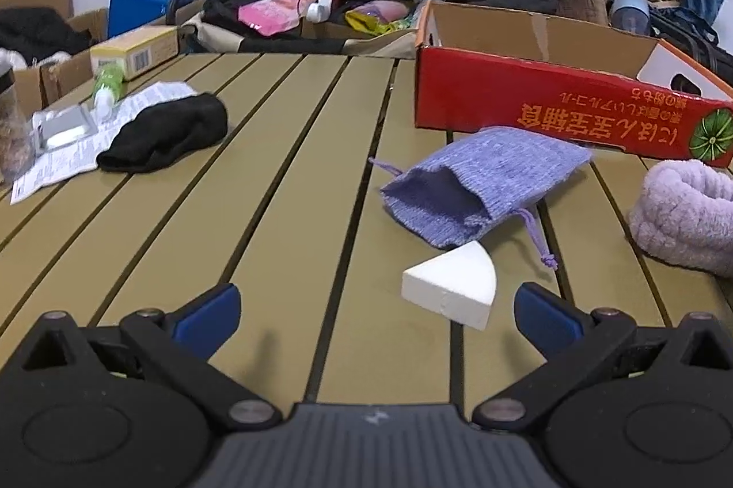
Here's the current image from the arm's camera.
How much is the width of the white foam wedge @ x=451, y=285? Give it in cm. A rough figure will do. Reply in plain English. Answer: The white foam wedge @ x=451, y=285 is approximately 4cm in width.
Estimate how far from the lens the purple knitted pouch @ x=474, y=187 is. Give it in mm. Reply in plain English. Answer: The purple knitted pouch @ x=474, y=187 is at a depth of 209mm.
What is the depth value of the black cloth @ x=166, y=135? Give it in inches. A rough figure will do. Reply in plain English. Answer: The depth of the black cloth @ x=166, y=135 is 12in.
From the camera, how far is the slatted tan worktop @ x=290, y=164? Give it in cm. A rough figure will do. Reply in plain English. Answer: From the viewpoint of this photo, the slatted tan worktop @ x=290, y=164 is 32cm away.
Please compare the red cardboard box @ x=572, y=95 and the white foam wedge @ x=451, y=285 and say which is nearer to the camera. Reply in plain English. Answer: Comparing the red cardboard box @ x=572, y=95 with the white foam wedge @ x=451, y=285, the nearer to the camera is the white foam wedge.
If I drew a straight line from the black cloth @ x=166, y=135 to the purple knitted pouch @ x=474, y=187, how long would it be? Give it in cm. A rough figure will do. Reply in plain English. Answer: The actual distance between the black cloth @ x=166, y=135 and the purple knitted pouch @ x=474, y=187 is close to 24cm.
